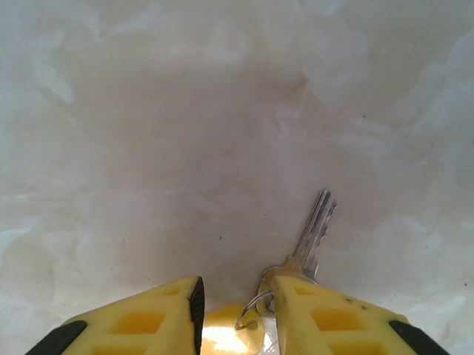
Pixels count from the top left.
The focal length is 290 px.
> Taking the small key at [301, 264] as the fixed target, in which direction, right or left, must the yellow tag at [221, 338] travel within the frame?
right
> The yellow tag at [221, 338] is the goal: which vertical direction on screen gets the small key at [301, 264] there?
down
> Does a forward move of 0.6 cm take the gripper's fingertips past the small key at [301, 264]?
no
